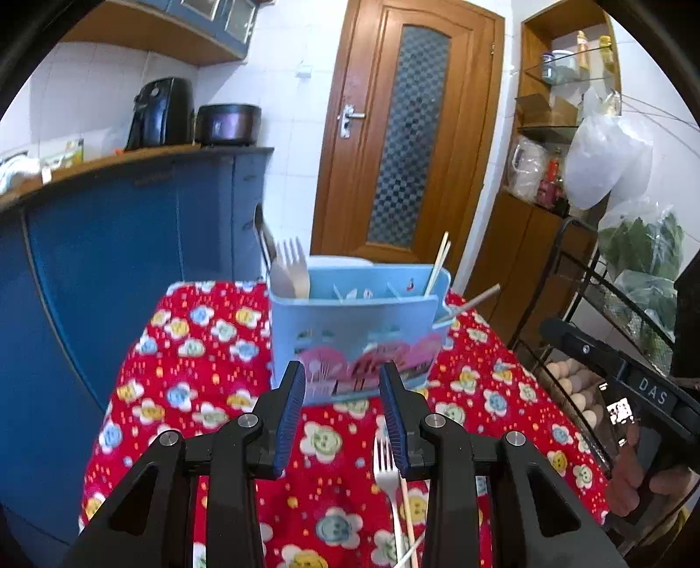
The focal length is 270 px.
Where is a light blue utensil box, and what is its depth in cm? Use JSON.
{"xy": [341, 336], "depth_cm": 22.3}
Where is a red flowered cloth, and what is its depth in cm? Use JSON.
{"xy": [197, 367], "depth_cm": 28.9}
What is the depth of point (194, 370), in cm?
28.4
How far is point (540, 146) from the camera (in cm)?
84.3
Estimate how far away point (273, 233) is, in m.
1.472
